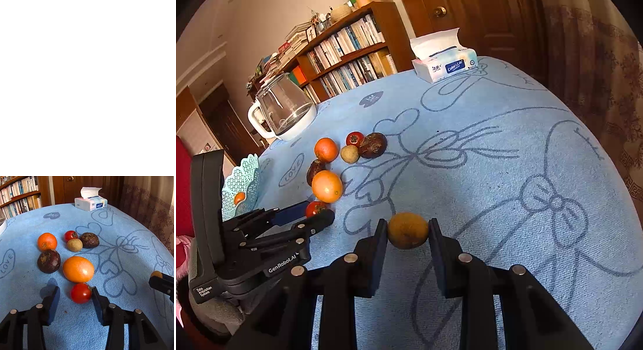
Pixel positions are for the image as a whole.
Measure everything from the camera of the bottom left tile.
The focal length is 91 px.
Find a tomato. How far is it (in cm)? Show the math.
Location: (81, 293)
Endpoints: (70, 297), (90, 289)
Apparent span = sqrt((90 - 70)**2 + (297 - 289)**2) = 22 px
True span ~ 2.6 cm
Distance from the camera = focal length * true span / apparent span = 91 * 2.6 / 22 = 10.8 cm
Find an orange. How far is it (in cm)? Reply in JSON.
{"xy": [78, 268], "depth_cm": 11.5}
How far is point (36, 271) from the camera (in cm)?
14.7
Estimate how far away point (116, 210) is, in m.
0.34
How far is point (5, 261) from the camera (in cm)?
16.0
